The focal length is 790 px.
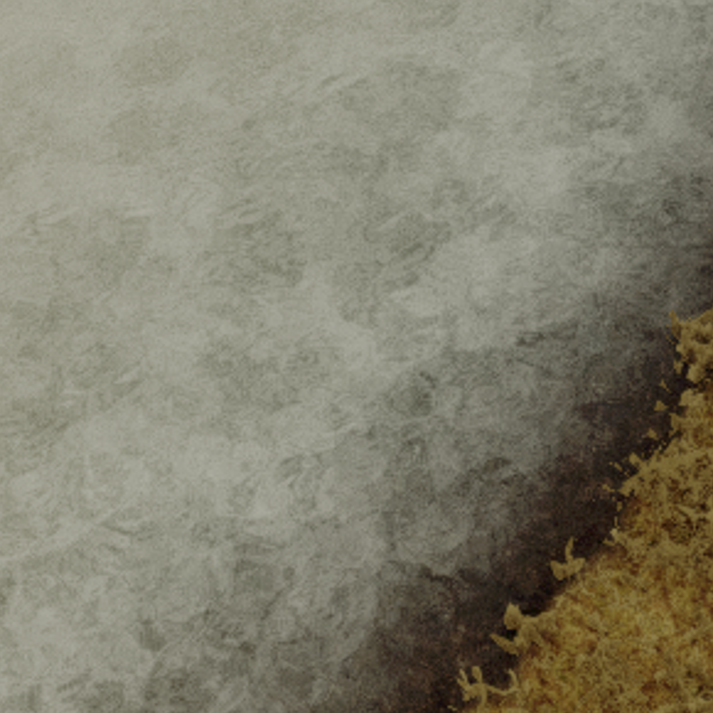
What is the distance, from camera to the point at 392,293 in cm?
1001

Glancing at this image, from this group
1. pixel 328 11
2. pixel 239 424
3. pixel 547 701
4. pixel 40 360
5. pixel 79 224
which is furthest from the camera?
pixel 328 11

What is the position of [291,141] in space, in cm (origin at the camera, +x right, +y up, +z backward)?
(-98, 328, -1160)

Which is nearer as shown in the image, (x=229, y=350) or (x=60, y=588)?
(x=60, y=588)

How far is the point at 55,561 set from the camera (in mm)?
8980

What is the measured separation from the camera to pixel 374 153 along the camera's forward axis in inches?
441

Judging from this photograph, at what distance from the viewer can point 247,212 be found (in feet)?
36.2

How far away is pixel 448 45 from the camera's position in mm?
12092

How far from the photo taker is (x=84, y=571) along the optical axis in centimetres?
887

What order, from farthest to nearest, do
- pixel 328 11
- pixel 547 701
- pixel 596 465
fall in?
1. pixel 328 11
2. pixel 596 465
3. pixel 547 701

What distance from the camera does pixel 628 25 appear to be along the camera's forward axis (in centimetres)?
1163

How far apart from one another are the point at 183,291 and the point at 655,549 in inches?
239

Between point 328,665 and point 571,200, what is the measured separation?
237 inches

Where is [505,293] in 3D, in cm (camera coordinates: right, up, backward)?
(169, 81, -973)

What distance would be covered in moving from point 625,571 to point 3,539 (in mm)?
6489

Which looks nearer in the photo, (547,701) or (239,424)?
(547,701)

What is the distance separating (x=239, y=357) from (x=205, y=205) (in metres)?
2.69

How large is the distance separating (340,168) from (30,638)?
6.97 m

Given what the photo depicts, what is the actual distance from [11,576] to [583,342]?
6827 mm

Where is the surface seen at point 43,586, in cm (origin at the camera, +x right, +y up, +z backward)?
(-346, -246, -886)

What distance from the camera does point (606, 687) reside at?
7.32 meters

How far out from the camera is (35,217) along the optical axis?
11.7 metres

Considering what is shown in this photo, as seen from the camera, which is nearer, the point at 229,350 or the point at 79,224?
the point at 229,350
